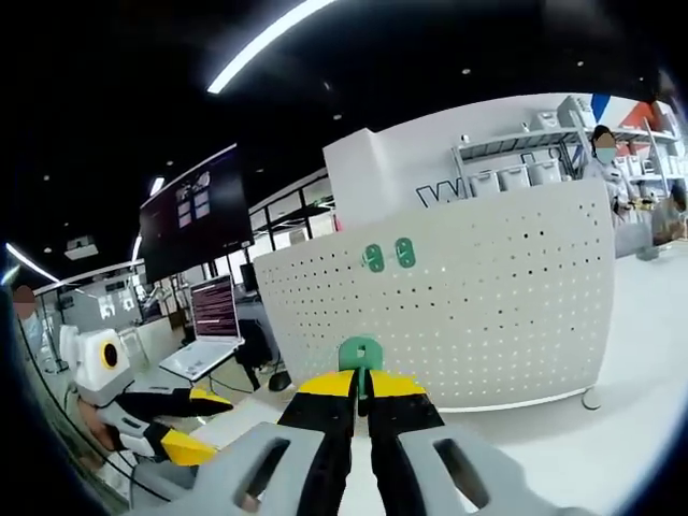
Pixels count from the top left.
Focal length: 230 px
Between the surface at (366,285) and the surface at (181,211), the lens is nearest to the surface at (366,285).
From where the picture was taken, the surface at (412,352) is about 14.1 inches away.
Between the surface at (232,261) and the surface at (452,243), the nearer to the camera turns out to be the surface at (452,243).
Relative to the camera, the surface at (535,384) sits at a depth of 10.2 inches.
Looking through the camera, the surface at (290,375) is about 21.2 inches away.
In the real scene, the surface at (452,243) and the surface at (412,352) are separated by 7.6 inches, point to point.
